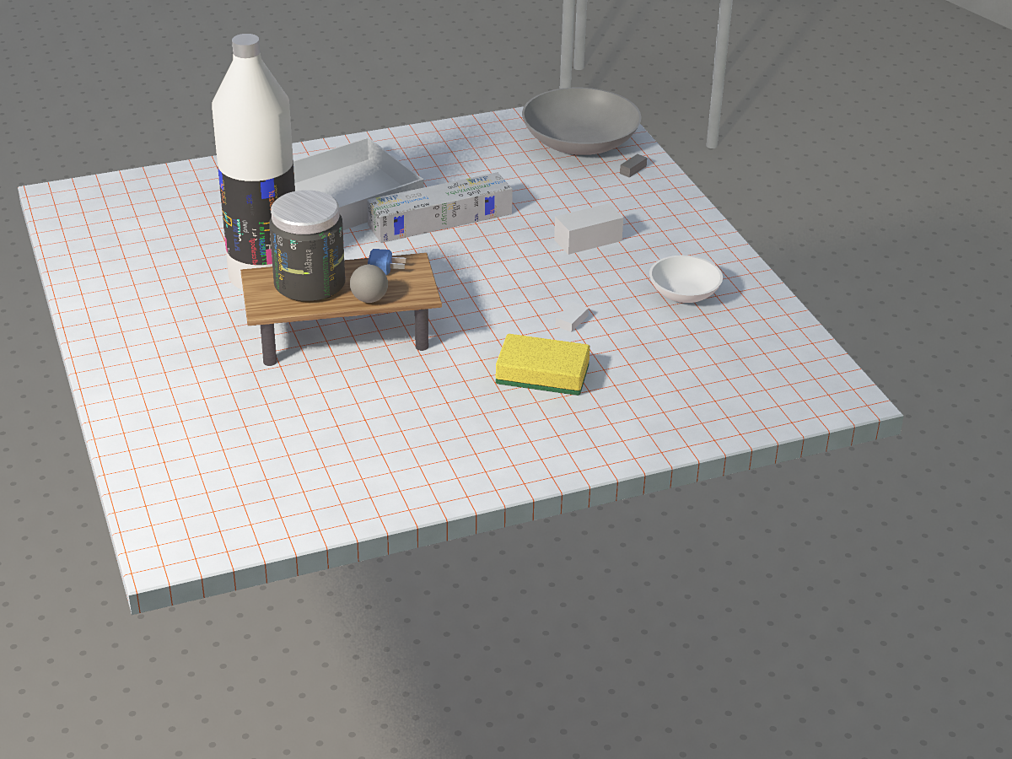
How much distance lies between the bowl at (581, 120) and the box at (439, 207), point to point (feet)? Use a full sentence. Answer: Taking depth into account, the bowl at (581, 120) and the box at (439, 207) are 1.1 feet apart.
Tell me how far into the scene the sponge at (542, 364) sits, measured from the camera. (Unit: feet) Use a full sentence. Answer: From the lens, the sponge at (542, 364) is about 6.1 feet away.
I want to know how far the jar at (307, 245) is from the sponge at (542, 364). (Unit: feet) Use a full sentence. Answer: Measured in 3D, the distance from the jar at (307, 245) to the sponge at (542, 364) is 1.0 feet.
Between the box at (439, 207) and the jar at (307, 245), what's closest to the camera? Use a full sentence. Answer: From the camera's viewpoint, the closer of the box at (439, 207) and the jar at (307, 245) is the jar.
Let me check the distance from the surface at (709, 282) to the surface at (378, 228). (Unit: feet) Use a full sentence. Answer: distance from the surface at (709, 282) to the surface at (378, 228) is roughly 1.4 feet
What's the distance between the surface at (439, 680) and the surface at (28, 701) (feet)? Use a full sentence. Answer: From the surface at (439, 680) to the surface at (28, 701) it is 2.2 feet.
